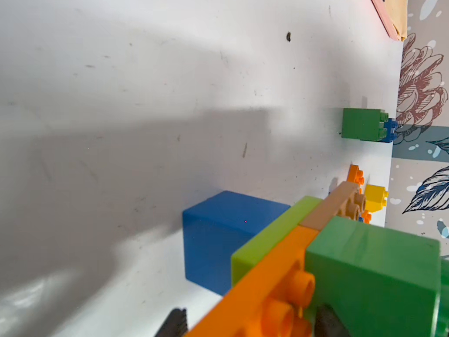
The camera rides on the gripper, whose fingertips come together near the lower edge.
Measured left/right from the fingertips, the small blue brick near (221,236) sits 1 cm to the left.
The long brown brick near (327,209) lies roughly 6 cm from the fingertips.
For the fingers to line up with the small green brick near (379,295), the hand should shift 4 cm to the right.
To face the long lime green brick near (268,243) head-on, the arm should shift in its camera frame up.
